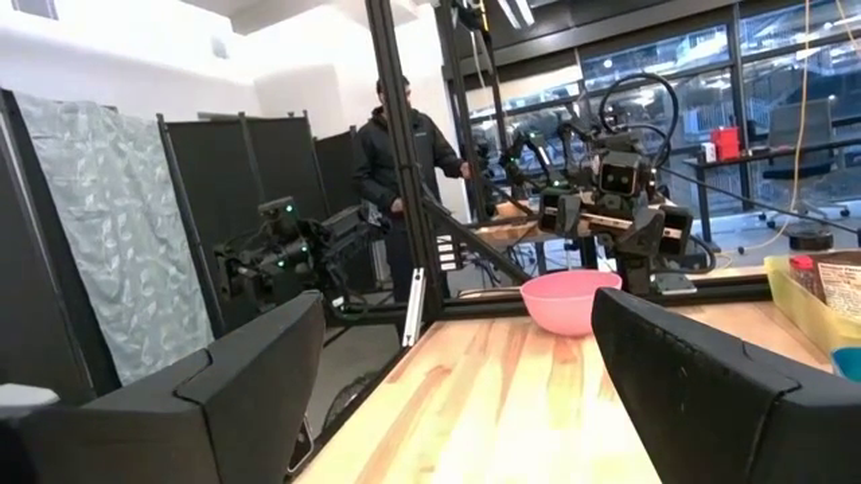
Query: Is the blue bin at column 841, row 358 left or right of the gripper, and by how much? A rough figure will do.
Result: 34 centimetres right
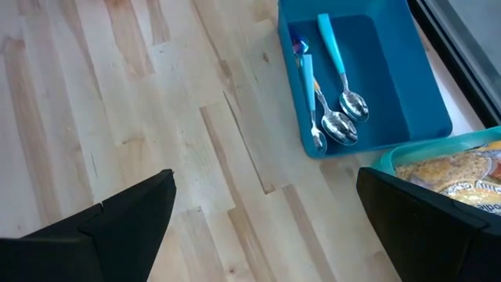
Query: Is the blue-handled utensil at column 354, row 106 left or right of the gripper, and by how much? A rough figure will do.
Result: 14 centimetres right
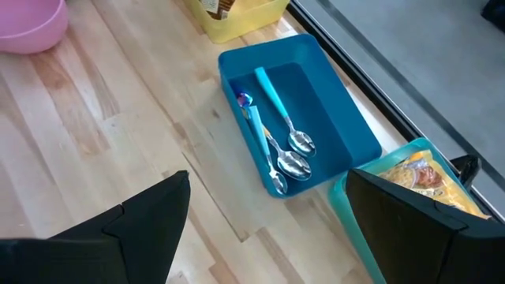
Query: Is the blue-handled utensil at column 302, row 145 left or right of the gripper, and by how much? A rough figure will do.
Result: 7 centimetres right
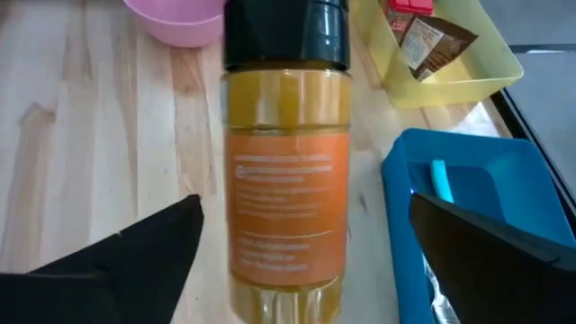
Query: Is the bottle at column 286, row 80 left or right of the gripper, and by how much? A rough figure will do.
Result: 1 centimetre left
